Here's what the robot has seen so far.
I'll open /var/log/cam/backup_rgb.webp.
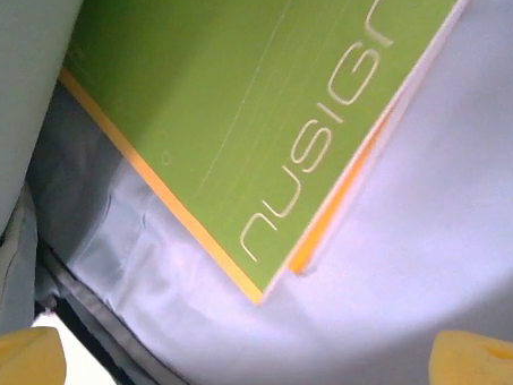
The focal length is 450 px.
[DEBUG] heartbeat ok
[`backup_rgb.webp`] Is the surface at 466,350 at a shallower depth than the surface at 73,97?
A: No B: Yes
B
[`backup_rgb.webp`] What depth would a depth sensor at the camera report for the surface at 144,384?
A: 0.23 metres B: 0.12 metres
A
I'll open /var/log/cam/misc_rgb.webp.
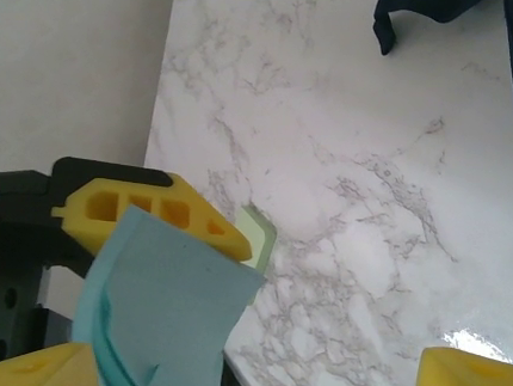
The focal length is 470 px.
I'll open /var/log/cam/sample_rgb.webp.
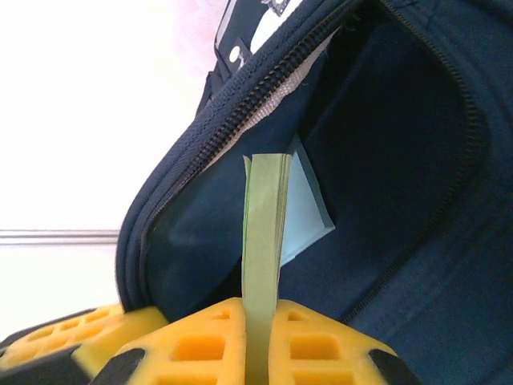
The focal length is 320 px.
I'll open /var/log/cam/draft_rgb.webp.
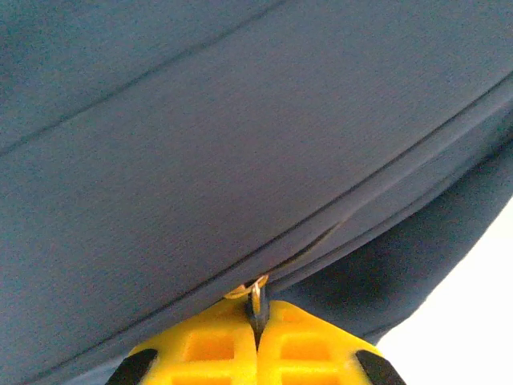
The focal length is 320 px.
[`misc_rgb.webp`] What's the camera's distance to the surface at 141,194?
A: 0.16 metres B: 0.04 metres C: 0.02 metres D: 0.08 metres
A
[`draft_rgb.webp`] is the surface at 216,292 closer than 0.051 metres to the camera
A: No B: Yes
A
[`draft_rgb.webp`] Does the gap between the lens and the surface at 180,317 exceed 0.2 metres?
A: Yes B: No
B
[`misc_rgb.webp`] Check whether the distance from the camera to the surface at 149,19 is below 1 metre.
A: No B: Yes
B
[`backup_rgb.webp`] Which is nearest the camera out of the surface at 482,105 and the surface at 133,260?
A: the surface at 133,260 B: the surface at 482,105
B
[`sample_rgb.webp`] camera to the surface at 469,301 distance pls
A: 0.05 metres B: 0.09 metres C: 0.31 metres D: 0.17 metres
B
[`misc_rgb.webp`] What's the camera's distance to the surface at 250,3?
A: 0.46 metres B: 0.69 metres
A
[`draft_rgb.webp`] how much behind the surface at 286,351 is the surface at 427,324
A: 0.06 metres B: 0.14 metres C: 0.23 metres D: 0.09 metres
B
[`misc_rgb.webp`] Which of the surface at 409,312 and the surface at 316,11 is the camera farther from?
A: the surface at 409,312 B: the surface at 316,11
B
